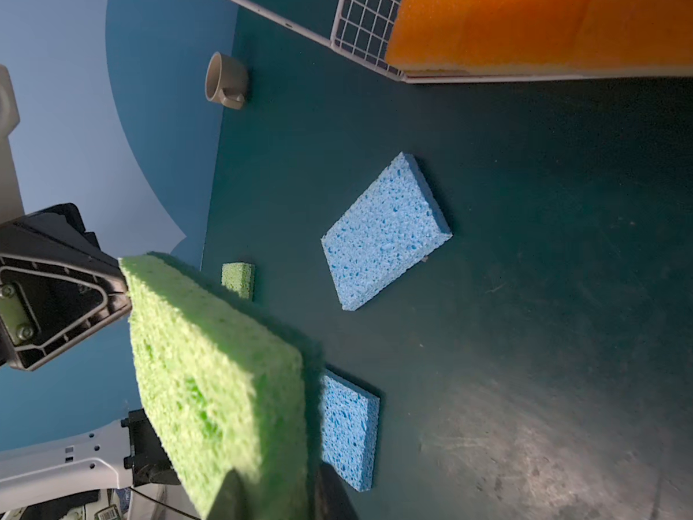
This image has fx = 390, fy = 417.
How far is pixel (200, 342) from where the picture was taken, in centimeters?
8.6 cm.
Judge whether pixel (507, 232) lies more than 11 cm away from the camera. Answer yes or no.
Yes.
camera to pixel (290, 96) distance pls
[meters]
0.489 m.
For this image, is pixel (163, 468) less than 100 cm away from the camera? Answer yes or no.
Yes.
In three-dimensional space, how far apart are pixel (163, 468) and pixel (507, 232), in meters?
0.451 m.
